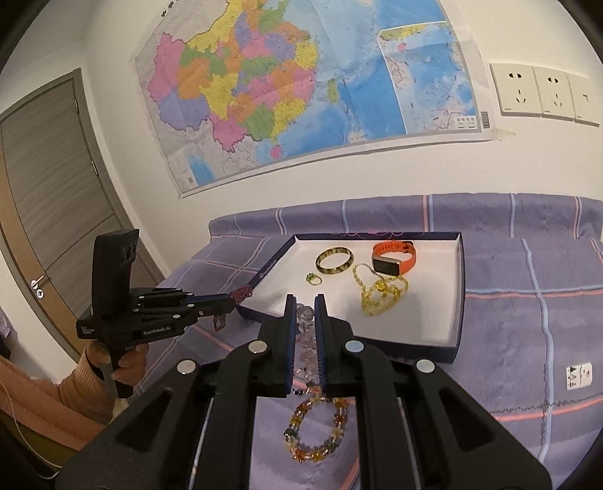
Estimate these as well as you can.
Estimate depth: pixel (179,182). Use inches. About 29.6 inches.
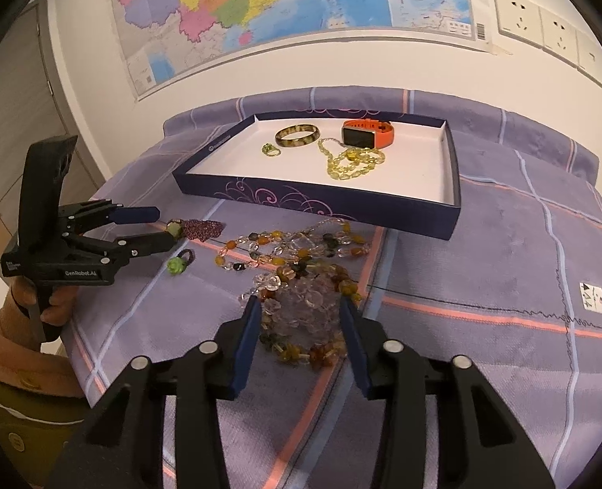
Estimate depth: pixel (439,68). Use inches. About 9.9 inches.
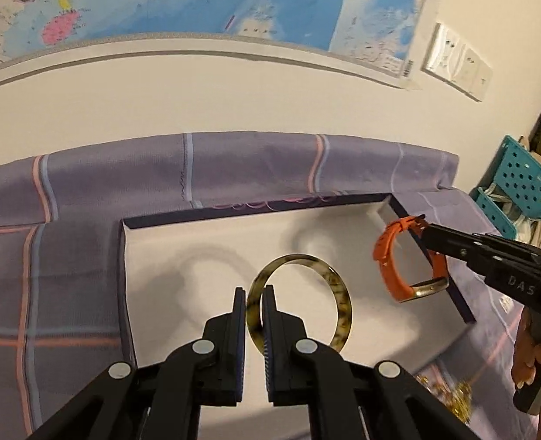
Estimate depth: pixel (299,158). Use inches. About 13.0 inches.
